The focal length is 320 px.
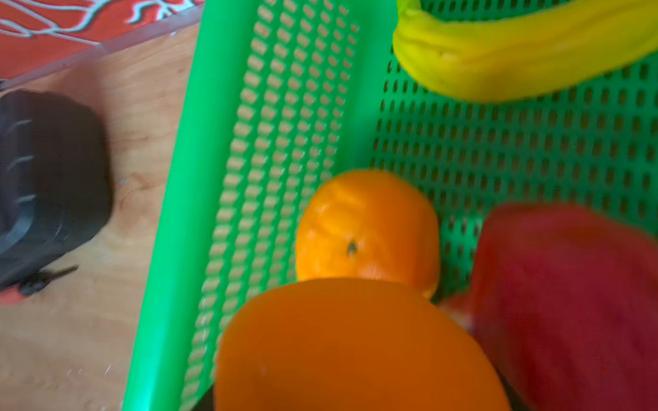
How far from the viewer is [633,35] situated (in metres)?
0.114

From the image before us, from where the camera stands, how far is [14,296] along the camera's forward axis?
39.5 centimetres

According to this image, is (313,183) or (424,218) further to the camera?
(313,183)

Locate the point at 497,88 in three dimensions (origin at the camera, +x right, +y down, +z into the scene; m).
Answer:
(0.081, -0.053, 0.143)

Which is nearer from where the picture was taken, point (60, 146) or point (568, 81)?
point (568, 81)

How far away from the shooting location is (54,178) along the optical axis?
11.78 inches

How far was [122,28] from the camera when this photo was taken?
0.373 metres

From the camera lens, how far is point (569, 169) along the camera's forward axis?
14.4 cm

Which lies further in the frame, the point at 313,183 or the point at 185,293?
the point at 313,183

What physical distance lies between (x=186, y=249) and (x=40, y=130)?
0.870ft

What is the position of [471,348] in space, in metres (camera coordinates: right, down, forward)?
(0.030, 0.028, 0.067)

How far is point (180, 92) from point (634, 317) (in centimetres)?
33.1

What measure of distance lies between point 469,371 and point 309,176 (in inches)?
5.53

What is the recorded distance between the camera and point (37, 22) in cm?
37.4

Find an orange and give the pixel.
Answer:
(358,385)

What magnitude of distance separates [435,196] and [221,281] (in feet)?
0.381

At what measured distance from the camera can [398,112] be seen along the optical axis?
0.189 m

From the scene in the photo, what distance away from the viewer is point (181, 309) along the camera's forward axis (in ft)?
0.472
